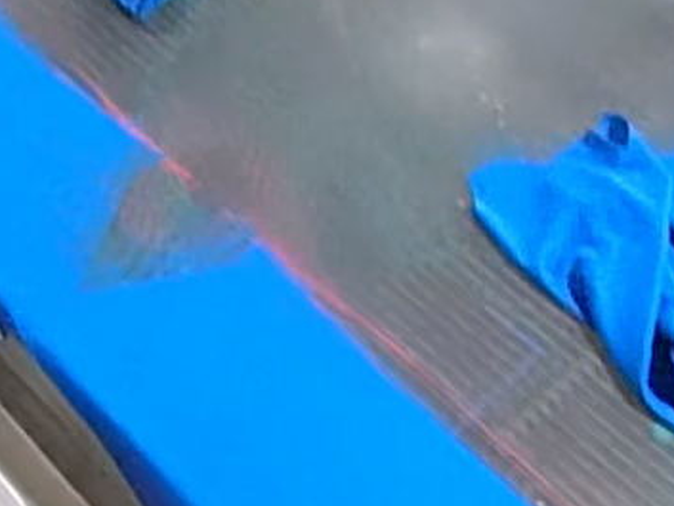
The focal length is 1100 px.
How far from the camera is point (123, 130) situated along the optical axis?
74.7cm

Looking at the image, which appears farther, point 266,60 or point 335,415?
point 266,60

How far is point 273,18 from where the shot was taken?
0.80 m

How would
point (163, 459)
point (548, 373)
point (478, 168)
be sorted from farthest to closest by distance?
point (478, 168)
point (548, 373)
point (163, 459)

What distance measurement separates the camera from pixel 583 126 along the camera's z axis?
81.0 cm

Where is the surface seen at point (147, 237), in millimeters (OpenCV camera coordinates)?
(-120, -10, 695)

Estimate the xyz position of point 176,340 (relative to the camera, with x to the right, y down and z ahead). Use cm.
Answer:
(-9.6, 5.2, 65.2)

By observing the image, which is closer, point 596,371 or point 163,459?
point 163,459

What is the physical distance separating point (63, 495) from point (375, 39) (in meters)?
0.40

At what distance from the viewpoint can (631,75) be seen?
2.746 ft

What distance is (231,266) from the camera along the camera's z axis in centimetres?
68.5

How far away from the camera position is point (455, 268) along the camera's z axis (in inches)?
27.57

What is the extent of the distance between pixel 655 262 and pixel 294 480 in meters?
0.26

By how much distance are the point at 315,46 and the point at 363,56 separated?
3.4 centimetres

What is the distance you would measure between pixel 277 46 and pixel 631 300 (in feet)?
0.96

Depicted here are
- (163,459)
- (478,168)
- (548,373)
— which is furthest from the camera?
(478,168)

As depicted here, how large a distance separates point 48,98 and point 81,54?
4.5 cm

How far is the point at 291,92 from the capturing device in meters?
0.76

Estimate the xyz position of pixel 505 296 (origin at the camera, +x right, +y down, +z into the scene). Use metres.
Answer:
(0.101, 0.028, 0.695)

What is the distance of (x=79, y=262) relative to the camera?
0.68 metres

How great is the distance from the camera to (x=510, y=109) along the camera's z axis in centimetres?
81.9

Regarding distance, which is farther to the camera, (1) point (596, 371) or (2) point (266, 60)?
(2) point (266, 60)

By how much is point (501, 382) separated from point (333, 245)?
0.13 meters
